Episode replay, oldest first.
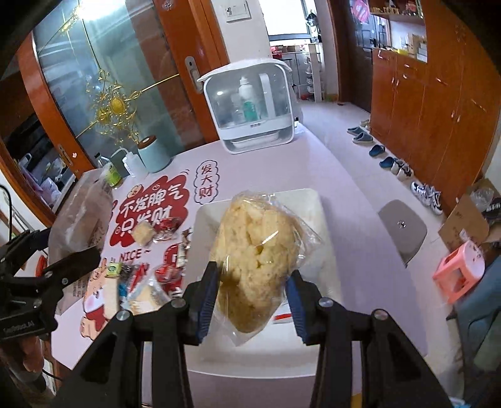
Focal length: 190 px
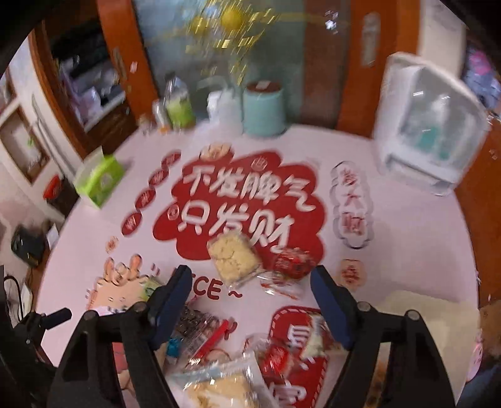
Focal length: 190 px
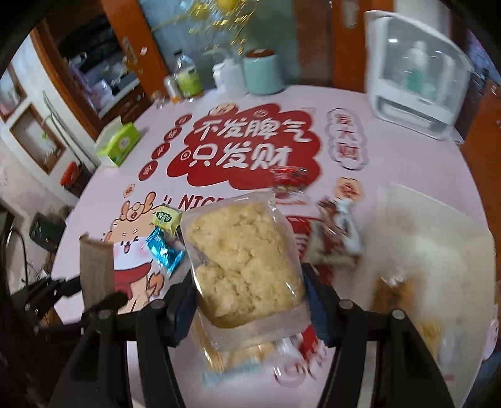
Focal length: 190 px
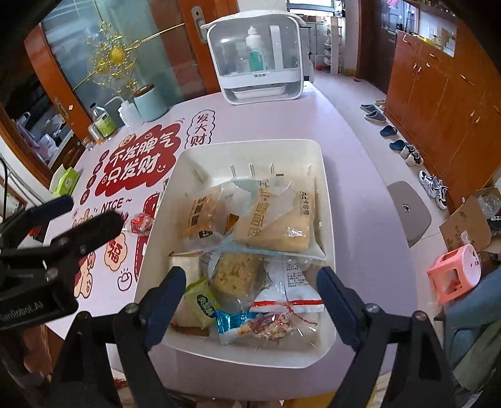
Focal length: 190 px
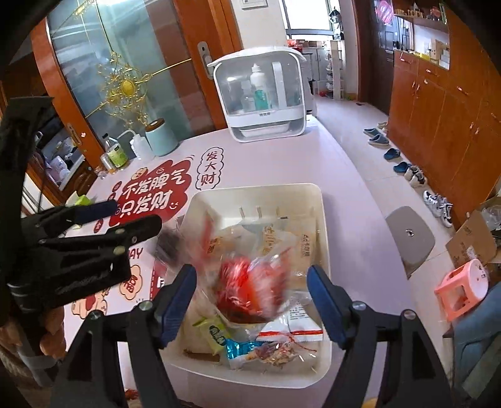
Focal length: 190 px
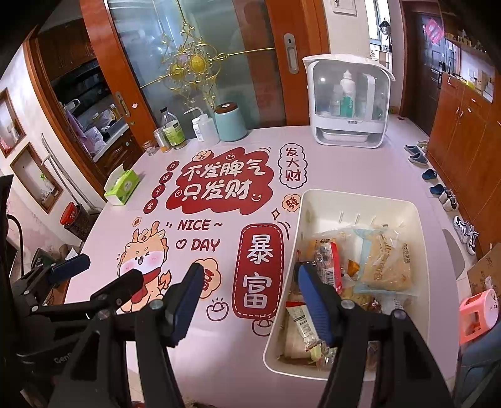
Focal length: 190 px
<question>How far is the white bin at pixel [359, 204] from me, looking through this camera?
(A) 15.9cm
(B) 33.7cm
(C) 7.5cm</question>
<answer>B</answer>
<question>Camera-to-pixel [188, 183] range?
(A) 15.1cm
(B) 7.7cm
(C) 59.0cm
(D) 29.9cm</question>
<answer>C</answer>
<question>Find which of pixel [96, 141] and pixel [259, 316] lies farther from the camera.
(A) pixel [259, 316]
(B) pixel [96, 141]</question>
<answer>B</answer>
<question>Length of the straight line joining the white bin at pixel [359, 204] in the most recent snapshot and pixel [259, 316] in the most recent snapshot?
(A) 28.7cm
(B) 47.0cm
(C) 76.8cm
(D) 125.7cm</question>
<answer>A</answer>
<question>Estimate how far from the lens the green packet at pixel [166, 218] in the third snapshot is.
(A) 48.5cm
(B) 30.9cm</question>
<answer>B</answer>
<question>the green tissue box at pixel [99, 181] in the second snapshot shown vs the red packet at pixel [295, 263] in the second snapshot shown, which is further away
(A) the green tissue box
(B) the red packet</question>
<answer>A</answer>
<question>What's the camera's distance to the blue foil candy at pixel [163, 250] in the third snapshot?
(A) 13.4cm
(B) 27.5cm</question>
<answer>B</answer>
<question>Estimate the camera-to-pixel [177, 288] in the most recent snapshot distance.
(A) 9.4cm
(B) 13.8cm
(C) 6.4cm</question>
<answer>A</answer>
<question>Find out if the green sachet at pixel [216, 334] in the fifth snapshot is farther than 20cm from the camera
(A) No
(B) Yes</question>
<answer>B</answer>
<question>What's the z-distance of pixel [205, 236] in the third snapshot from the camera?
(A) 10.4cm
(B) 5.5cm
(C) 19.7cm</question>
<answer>A</answer>
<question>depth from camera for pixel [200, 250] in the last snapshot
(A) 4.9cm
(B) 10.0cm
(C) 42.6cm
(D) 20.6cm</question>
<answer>C</answer>
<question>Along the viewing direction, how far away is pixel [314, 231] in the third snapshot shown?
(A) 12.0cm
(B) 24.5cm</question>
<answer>B</answer>
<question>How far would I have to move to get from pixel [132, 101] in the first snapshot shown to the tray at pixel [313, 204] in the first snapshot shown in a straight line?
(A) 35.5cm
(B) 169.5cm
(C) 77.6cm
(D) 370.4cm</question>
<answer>C</answer>
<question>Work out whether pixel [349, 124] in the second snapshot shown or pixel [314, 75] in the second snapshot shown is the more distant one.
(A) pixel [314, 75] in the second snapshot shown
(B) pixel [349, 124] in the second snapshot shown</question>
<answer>B</answer>
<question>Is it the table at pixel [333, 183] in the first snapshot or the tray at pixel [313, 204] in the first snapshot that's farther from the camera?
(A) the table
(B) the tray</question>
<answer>A</answer>
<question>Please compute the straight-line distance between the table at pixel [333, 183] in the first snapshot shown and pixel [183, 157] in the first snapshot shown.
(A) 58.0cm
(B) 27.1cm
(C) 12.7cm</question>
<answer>A</answer>
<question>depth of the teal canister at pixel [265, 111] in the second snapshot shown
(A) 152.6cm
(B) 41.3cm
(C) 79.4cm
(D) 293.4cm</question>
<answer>B</answer>
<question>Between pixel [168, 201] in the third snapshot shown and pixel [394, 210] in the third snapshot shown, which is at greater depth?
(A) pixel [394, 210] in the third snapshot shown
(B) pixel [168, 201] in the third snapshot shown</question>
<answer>B</answer>
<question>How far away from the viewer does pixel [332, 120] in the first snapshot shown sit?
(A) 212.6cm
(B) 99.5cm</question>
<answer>A</answer>
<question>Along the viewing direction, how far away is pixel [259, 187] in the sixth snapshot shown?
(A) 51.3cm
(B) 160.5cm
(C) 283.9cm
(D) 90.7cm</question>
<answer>A</answer>
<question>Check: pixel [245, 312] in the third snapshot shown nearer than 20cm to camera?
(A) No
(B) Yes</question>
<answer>B</answer>
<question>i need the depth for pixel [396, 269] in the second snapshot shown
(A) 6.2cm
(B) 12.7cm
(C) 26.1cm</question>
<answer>C</answer>
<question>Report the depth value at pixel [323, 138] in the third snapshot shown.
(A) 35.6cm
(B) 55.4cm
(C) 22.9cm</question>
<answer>A</answer>
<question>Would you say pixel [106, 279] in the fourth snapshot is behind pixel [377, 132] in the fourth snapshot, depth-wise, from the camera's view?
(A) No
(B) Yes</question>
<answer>A</answer>
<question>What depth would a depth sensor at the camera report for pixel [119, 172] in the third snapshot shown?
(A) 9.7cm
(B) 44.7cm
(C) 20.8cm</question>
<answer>B</answer>
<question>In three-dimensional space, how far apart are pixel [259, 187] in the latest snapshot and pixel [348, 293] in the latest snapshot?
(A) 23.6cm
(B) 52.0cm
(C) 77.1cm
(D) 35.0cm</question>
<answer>D</answer>
